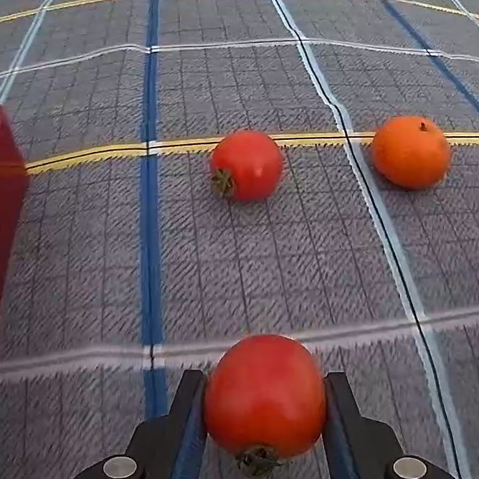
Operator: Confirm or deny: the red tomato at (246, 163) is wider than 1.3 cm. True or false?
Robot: true
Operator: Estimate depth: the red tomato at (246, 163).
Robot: 17.7 cm.
